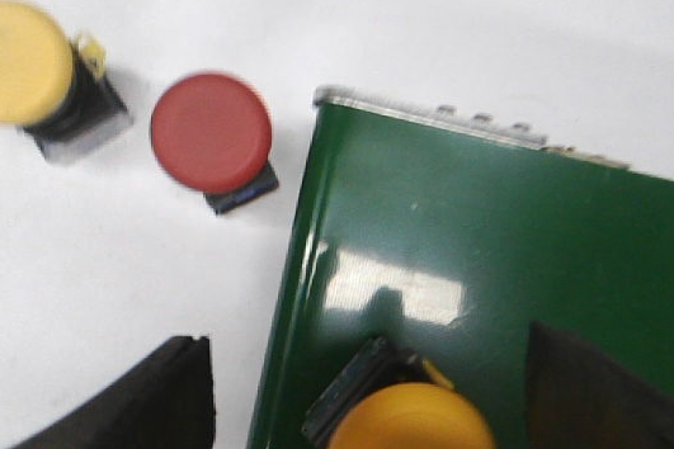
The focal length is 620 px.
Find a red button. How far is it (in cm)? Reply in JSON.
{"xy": [211, 131], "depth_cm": 19.7}
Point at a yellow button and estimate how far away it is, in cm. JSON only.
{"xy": [17, 52], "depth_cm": 19.2}
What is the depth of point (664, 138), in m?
0.29
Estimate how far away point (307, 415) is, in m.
0.20
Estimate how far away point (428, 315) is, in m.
0.21
